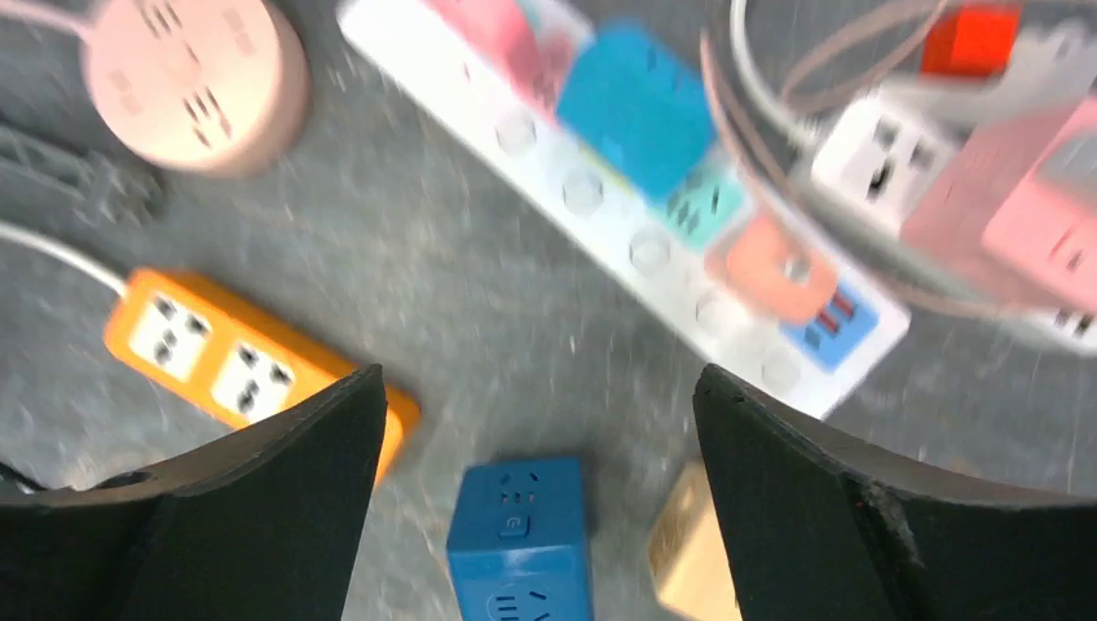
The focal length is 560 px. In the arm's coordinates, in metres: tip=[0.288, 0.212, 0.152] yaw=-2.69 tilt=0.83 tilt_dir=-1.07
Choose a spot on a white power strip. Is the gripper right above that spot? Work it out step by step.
White power strip: pixel (393, 29)
Where the gripper would land: (558, 327)
Error right in the picture: about -0.077 m
Error up in the picture: about 0.144 m
Picture right, in the arm's axes = (cos(yaw), sin(yaw)) = (cos(-2.69), sin(-2.69)) = (-0.900, -0.436)
Picture up, in the arm's axes = (-sin(yaw), cos(yaw)) = (0.436, -0.900)
Move = error right * picture right + error up * picture up = -0.077 * (-0.900, -0.436) + 0.144 * (0.436, -0.900) = (0.132, -0.096) m
New position = tip + move = (0.288, 0.212) + (0.132, -0.096) = (0.420, 0.116) m
Length of the move = sqrt(0.132^2 + (-0.096)^2) = 0.163 m
Lined up (within 0.02 m)? 0.163 >= 0.02, so no
